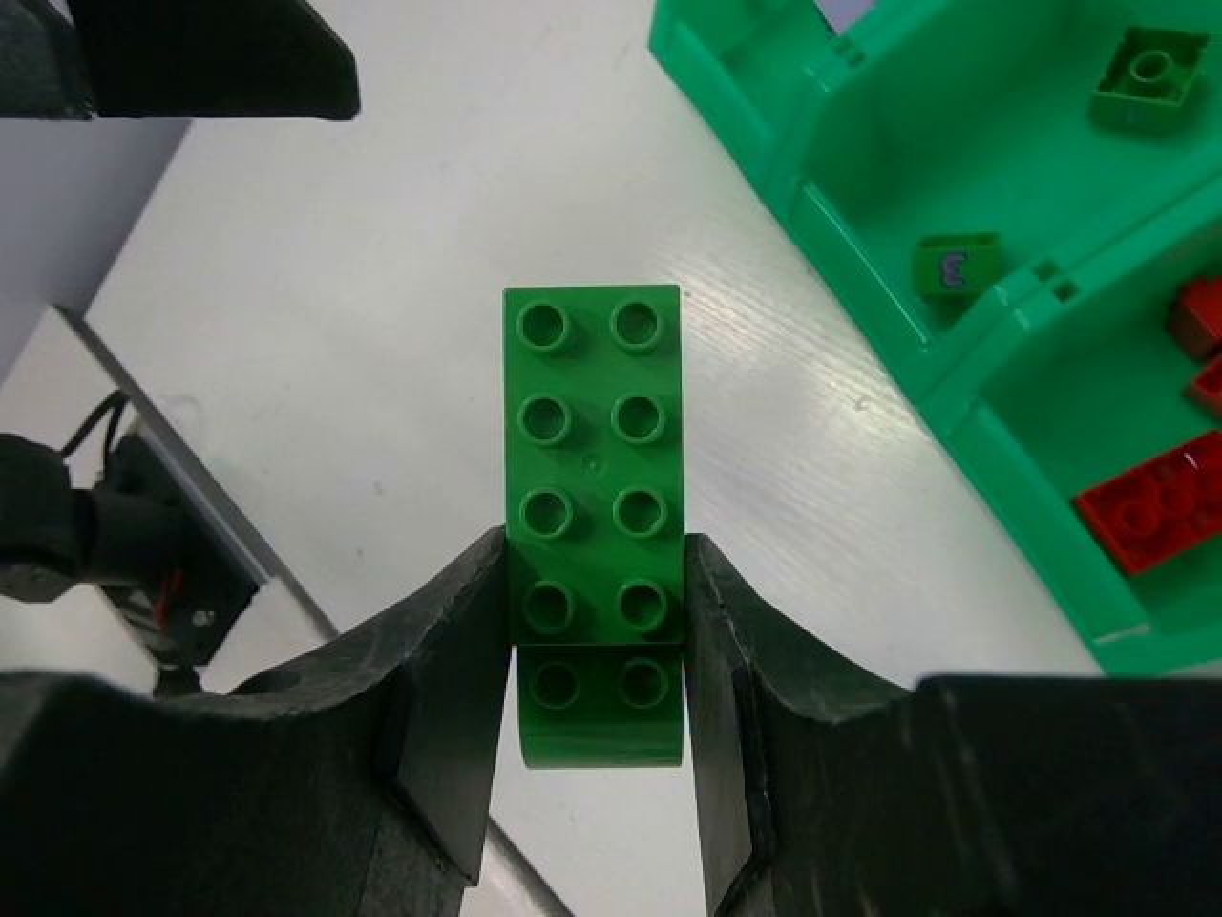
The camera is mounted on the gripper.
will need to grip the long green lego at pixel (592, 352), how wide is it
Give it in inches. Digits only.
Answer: 1.1
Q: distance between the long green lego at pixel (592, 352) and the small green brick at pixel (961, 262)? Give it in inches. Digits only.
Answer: 8.9
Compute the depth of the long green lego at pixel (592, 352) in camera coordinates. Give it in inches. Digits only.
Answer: 4.9
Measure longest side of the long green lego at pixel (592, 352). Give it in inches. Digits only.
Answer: 3.2
